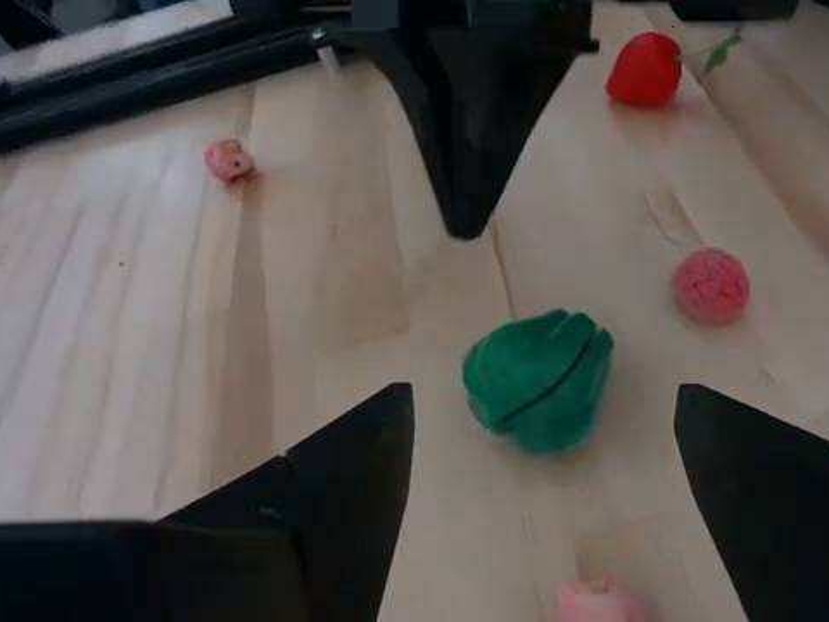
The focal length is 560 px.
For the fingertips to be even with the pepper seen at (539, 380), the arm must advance 0.069m.
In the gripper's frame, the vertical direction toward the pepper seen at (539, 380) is down.
